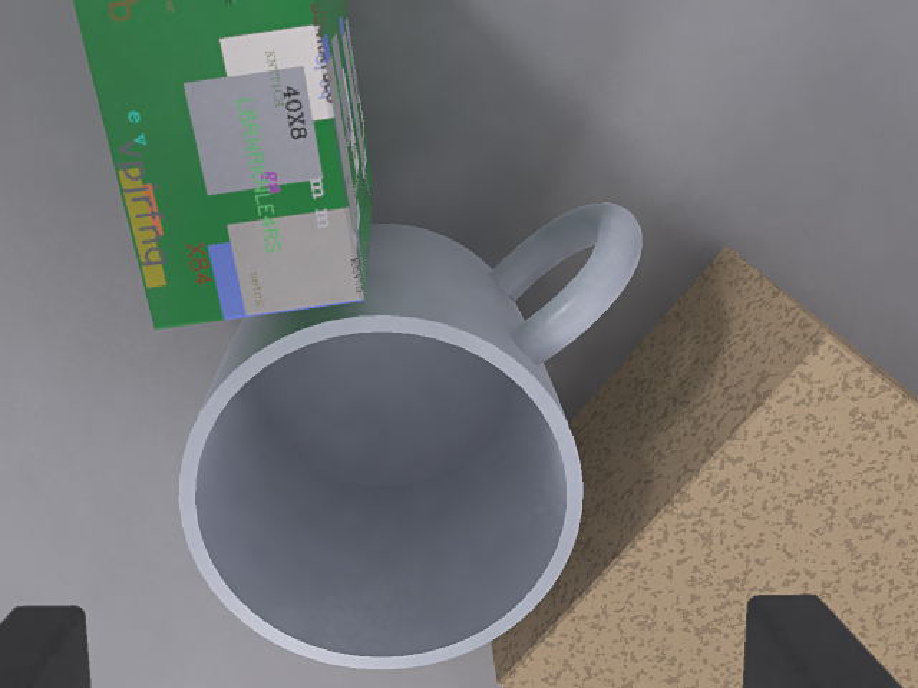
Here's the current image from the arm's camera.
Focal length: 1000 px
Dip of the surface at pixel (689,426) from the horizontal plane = 90°
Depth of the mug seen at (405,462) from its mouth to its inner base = 77 millimeters
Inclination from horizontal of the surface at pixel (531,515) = 90°
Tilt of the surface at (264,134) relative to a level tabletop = 0°
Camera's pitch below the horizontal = 69°
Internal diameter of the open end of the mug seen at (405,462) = 80 millimeters
